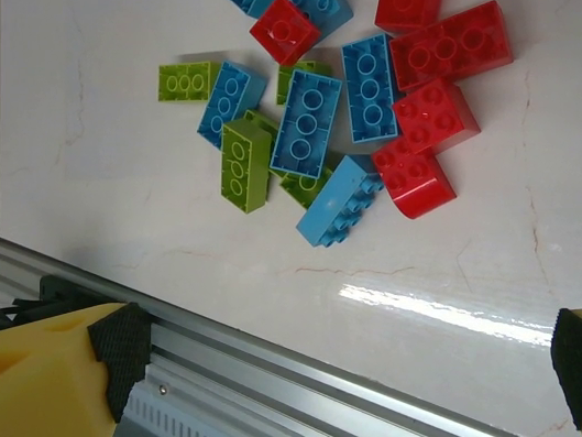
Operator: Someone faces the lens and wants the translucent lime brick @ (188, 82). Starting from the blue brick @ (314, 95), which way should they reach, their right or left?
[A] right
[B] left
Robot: [A] right
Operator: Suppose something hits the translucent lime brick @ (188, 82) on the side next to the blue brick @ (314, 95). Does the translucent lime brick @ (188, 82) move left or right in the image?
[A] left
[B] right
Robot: [A] left
